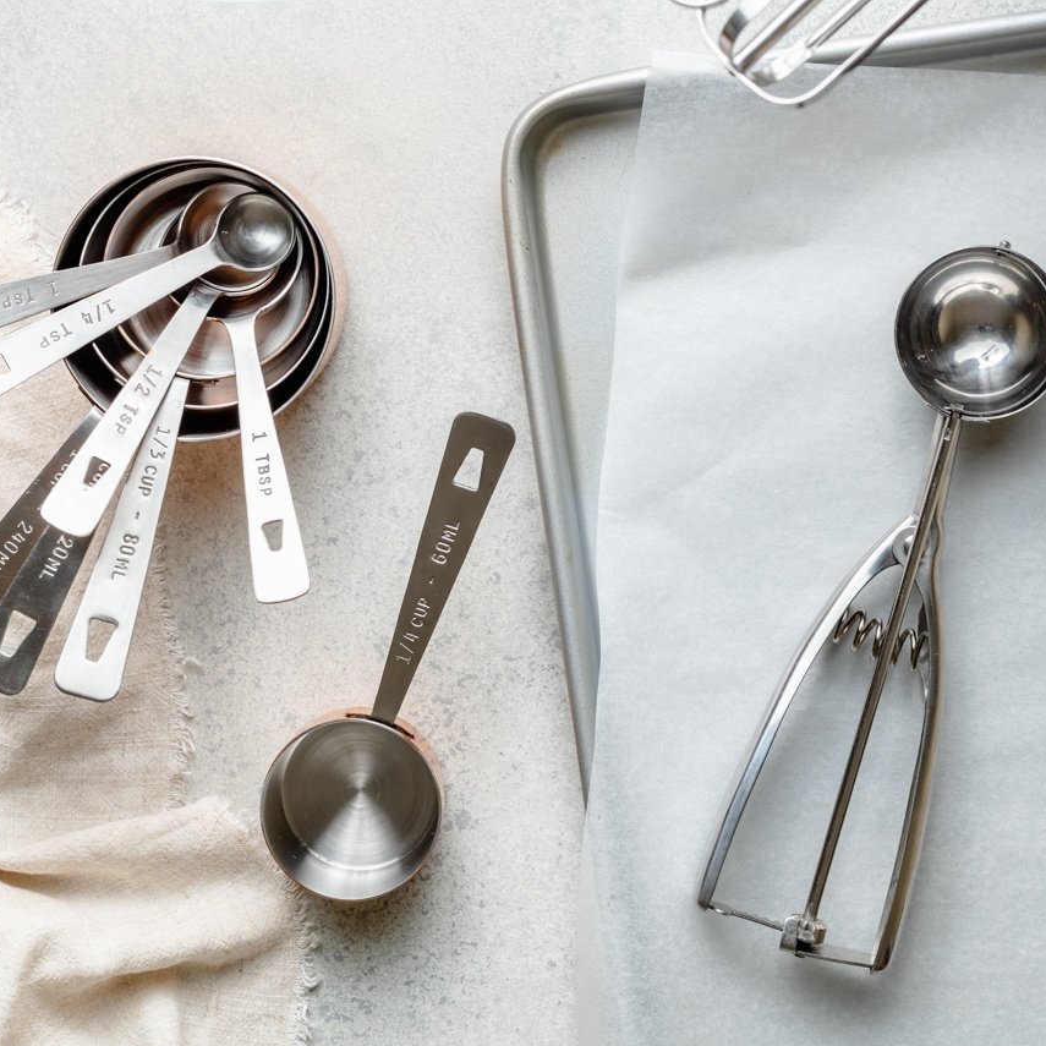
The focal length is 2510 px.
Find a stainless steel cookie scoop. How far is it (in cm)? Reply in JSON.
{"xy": [957, 373], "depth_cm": 72.7}
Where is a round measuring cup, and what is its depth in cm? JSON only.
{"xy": [376, 755], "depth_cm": 75.1}
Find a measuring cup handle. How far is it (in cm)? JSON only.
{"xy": [442, 547], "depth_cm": 74.6}
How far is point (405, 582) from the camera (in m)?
0.76
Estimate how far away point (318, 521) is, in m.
0.76
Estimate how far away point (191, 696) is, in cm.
76.2
